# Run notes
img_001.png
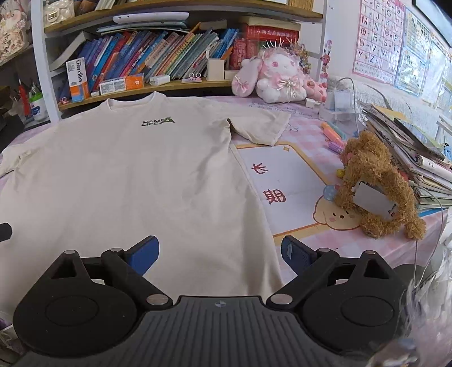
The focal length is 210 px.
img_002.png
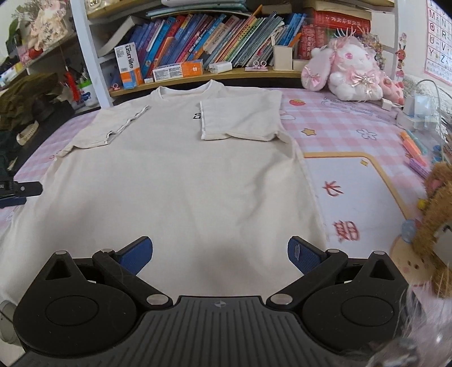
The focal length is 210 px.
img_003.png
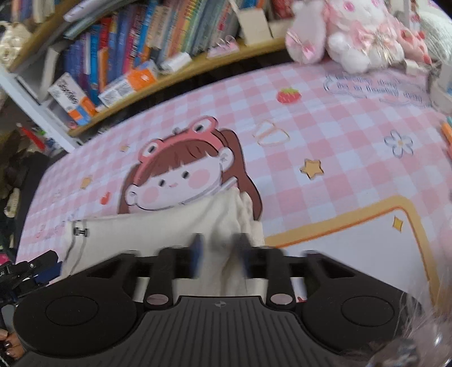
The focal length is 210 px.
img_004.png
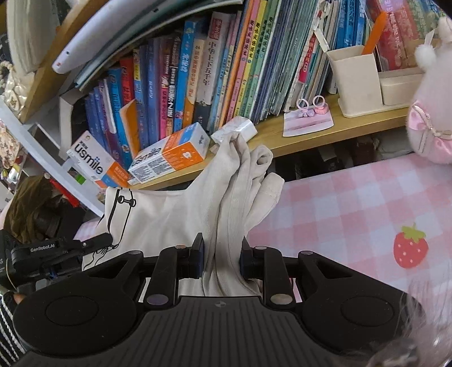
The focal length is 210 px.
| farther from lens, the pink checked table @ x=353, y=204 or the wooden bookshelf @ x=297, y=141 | The wooden bookshelf. |
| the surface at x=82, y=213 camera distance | 57.6 cm. |
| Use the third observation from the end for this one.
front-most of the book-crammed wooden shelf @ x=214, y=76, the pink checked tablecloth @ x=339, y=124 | The pink checked tablecloth. |
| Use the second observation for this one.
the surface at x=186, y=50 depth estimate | 52.6 cm. |
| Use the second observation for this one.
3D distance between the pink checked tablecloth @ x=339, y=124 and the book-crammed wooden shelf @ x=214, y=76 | 35.2 cm. |
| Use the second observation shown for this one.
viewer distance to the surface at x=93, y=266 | 7.7 cm. |
